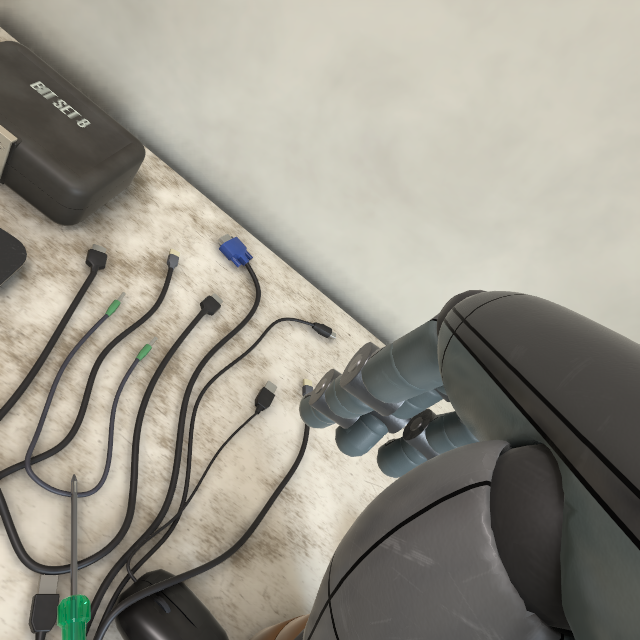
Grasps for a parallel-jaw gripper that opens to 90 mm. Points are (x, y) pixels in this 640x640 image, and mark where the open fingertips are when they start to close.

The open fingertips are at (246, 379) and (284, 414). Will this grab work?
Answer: Yes

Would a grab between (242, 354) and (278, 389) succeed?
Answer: No

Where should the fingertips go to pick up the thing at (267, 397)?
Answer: [[238, 386], [286, 410]]

